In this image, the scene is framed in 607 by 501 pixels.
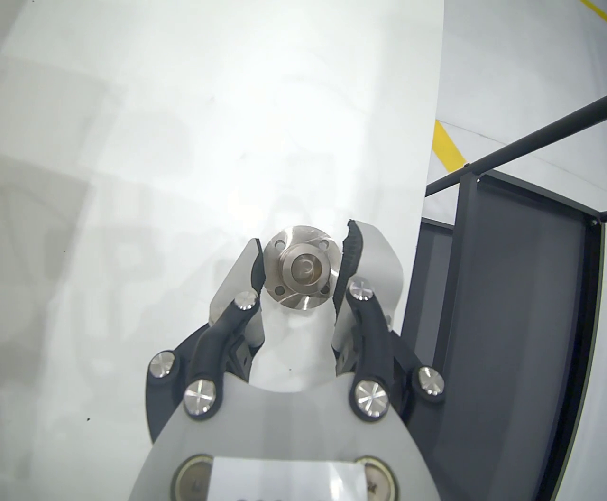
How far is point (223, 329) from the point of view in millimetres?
72

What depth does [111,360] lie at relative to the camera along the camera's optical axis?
14.5 cm

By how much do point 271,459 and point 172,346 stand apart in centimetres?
12.9

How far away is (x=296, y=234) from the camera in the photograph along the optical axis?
136mm

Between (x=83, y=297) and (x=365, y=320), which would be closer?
(x=365, y=320)

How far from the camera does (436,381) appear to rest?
62 mm

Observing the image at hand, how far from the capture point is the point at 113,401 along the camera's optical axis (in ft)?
0.474

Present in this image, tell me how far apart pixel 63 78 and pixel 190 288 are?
17.7 centimetres

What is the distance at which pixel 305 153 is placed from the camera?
6.48 inches

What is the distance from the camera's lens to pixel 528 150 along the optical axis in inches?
11.71

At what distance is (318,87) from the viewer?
0.165m

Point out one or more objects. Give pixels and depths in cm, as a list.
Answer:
- metal flange (303, 285): 13.1 cm

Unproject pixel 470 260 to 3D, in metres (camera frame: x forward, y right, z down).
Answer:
(0.415, 0.341, 0.033)

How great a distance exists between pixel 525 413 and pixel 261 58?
0.752m

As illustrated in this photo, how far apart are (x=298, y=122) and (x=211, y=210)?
0.090 metres

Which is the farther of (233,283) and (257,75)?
(257,75)

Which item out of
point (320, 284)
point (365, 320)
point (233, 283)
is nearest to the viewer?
point (365, 320)

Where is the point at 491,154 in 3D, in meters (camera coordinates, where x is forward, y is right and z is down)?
(0.364, 0.344, -0.154)
